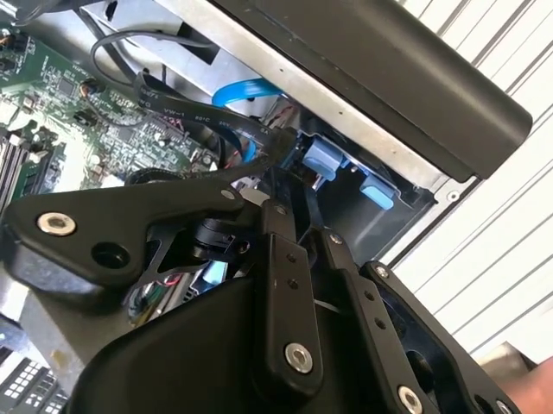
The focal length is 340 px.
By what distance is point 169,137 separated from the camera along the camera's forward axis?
0.973 ft

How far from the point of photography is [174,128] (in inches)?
11.49

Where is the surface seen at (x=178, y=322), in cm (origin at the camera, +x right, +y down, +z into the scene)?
(-2.0, 2.4, 7.0)

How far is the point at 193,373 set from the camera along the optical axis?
6.2cm

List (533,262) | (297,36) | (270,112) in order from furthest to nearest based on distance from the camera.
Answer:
(533,262)
(270,112)
(297,36)

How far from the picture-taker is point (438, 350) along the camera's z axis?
0.094 metres

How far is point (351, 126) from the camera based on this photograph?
13.6 centimetres

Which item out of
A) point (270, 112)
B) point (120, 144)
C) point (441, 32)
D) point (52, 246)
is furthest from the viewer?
point (120, 144)

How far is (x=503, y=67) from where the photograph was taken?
0.890 feet

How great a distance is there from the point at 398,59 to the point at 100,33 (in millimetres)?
249

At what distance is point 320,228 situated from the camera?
13.2 cm

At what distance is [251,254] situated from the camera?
0.106 m

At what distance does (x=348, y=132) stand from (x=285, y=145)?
2.8 centimetres

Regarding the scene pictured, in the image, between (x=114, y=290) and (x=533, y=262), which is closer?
(x=114, y=290)

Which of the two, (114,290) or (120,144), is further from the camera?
(120,144)

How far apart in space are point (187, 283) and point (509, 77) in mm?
312

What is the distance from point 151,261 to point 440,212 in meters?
0.122

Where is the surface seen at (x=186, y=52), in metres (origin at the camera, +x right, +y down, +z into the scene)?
(-0.051, -0.088, 0.195)

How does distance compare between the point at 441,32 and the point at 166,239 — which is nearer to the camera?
the point at 166,239

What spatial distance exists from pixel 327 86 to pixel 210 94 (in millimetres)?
96

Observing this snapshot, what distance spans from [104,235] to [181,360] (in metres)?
0.032

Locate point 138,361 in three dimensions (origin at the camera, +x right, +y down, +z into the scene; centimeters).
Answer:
(-2.4, 2.7, 5.9)

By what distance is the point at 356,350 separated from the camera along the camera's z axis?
0.262 ft
